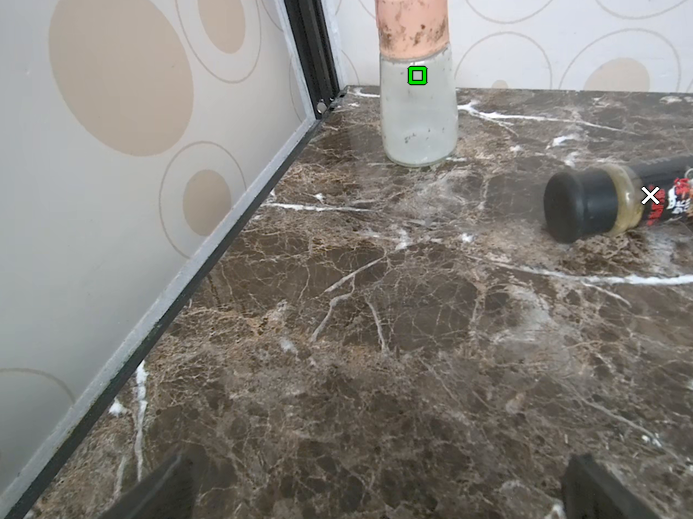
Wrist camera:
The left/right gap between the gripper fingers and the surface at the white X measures 152 mm to the right.
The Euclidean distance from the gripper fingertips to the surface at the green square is 240 mm.
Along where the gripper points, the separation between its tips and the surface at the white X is 137 mm.
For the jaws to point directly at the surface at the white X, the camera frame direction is up.
